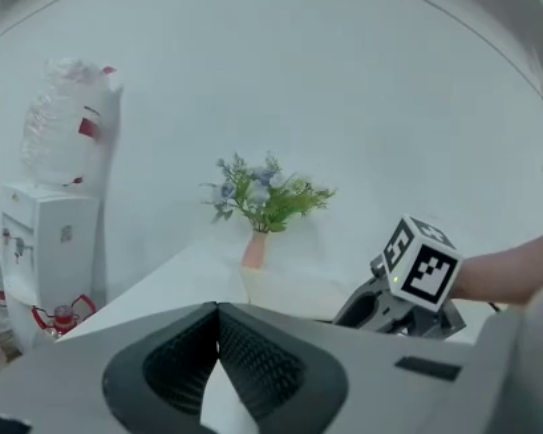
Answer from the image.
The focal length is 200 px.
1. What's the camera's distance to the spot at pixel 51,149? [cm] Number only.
38.4
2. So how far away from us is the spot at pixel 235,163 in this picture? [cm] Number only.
50.0
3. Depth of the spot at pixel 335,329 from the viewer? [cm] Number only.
8.4
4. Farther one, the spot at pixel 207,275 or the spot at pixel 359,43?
spot at pixel 359,43
